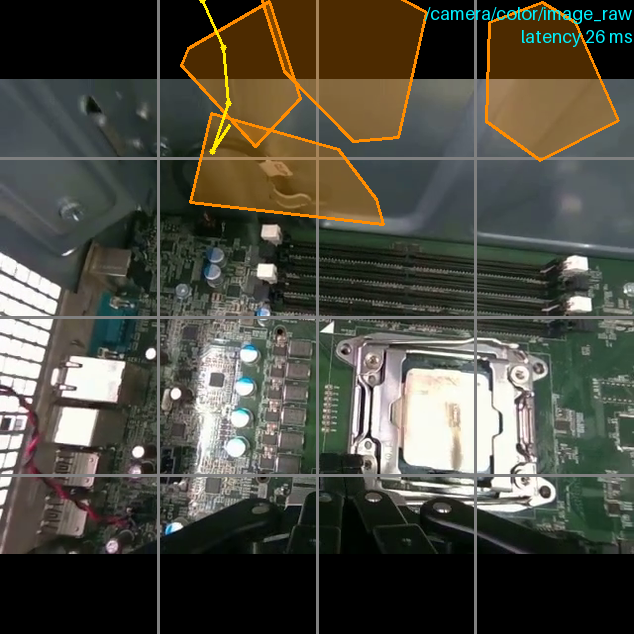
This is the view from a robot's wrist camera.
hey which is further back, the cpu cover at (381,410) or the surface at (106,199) Looks like the cpu cover at (381,410).
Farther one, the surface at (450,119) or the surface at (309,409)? The surface at (309,409), it's more distant.
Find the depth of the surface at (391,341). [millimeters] I'd estimate 185 mm.
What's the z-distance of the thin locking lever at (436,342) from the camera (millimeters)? 188 mm.
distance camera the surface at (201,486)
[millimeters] Maybe 171 mm.
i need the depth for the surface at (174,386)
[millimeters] About 172 mm.
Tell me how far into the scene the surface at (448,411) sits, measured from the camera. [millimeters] I'd estimate 175 mm.
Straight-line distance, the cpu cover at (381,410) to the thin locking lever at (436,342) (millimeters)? It comes to 43 mm.
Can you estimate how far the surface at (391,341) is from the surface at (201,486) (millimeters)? 107 mm
